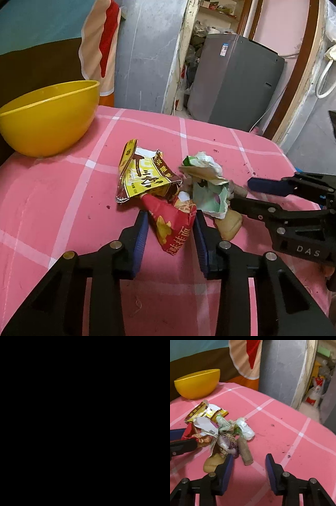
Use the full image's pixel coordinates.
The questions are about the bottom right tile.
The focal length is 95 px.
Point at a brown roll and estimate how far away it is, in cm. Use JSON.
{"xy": [244, 451], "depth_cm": 12.5}
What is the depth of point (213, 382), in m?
0.207
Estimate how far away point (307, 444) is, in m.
0.146
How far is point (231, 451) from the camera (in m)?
0.119
